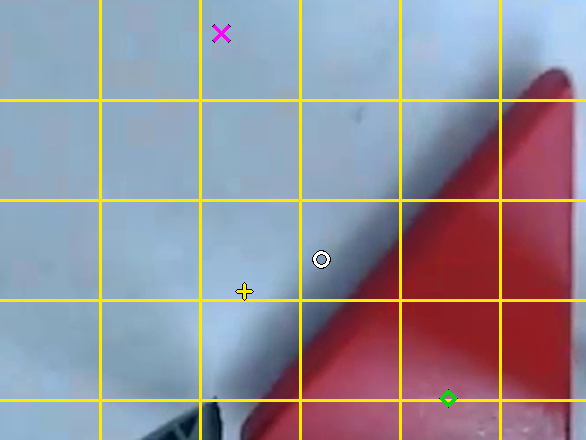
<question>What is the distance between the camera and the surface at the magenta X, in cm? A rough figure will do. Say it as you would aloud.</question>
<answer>Ten centimetres.</answer>
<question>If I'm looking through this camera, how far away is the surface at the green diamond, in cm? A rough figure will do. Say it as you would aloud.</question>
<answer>Eleven centimetres.</answer>
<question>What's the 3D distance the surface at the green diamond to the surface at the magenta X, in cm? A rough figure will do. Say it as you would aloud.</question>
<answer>Six centimetres.</answer>
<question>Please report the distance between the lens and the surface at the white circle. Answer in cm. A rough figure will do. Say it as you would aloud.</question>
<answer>Twelve centimetres.</answer>
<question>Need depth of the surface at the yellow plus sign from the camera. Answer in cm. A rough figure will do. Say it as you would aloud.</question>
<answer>Twelve centimetres.</answer>
